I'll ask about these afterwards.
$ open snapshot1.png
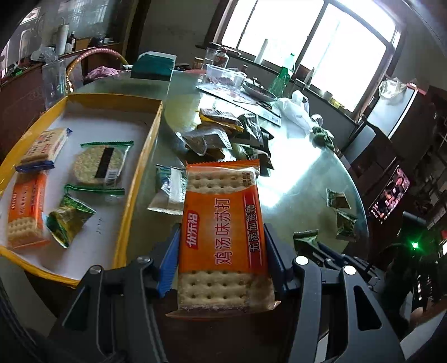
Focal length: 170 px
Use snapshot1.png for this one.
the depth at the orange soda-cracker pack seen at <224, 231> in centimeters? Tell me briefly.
Depth: 10.1 cm.
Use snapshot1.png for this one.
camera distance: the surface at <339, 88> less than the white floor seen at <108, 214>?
No.
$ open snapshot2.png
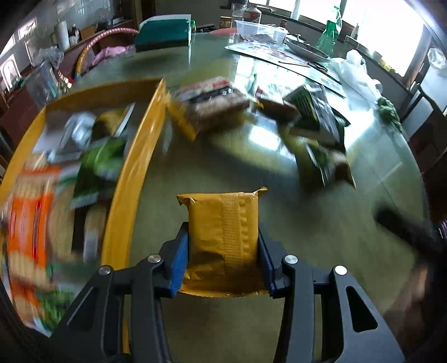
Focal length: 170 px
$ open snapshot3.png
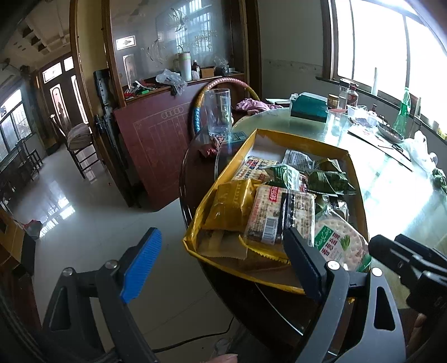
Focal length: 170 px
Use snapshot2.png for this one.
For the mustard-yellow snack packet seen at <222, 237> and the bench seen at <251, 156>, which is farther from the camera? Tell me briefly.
The bench is more distant.
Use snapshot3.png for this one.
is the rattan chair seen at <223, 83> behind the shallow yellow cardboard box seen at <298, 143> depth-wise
Yes.
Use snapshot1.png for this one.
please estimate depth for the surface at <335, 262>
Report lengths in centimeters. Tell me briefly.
It's 16.0 cm away.
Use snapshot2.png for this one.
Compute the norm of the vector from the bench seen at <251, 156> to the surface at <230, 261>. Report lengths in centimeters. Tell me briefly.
Just about 13.1 cm.
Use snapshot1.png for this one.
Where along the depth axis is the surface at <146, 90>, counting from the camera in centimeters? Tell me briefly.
Approximately 40.5 cm.
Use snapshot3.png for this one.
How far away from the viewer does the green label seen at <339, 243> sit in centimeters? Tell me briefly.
Somewhere near 13.9 cm.
